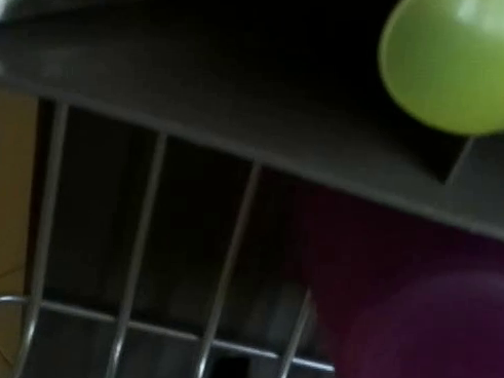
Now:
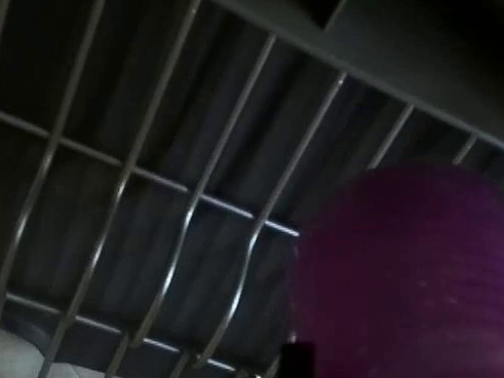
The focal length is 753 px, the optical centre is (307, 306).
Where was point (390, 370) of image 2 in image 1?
moved
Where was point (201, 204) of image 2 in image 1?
[293, 369]
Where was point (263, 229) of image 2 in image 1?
out of view
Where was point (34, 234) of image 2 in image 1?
out of view
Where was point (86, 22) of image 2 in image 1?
[143, 194]
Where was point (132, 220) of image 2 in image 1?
out of view
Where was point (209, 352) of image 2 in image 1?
out of view
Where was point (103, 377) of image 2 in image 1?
out of view
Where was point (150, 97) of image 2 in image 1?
[222, 261]
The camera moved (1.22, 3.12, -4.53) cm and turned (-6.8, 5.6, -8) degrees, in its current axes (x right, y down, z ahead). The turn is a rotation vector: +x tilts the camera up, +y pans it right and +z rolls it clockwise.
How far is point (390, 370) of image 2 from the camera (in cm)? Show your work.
Same point in image 1: it moved, so can't triangulate
Depth by eye ≈ 14.3 cm
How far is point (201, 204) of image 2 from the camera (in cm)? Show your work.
Same point in image 1: (293, 369)
Lens distortion: small
Corrected for the turn = (293, 369) rotated by (6.8, -5.6, 8) degrees = (217, 272)
Parallax in y = 272 - 204 = 68 px
Pixels from centre = 272 - 306 = -34 px
Depth = (focal length · move down - pixels from centre · move ahead) / parallax = (753 · 3.12 - (-34) · (-4.53)) / 68 = (2349.36 - 154.02) / 68 = 2195.34 / 68 = 32.3 cm
